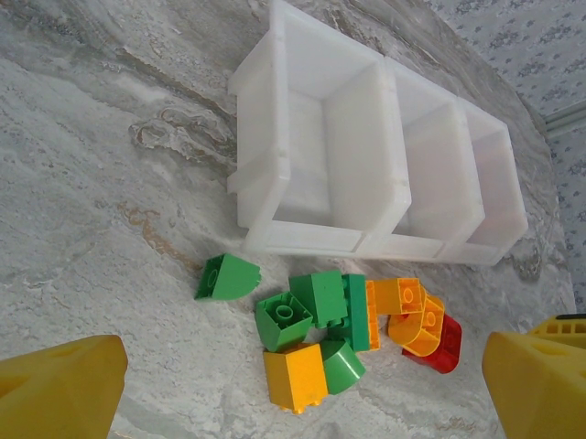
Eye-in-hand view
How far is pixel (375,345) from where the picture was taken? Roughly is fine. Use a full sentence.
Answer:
Looking through the camera, pixel (375,345) is about 32 cm away.
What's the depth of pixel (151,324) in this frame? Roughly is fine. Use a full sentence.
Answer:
Pixel (151,324) sits 23 cm from the camera.
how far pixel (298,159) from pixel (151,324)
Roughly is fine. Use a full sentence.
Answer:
A straight line from pixel (298,159) to pixel (151,324) would be 19 cm long.
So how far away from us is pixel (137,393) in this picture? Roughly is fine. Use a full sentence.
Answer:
Pixel (137,393) is at a depth of 22 cm.
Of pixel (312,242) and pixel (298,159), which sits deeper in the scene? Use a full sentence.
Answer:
Checking pixel (312,242) against pixel (298,159), the farther from the camera turns out to be pixel (298,159).
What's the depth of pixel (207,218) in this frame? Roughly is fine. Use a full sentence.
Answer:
In this image, the depth of pixel (207,218) is roughly 27 cm.
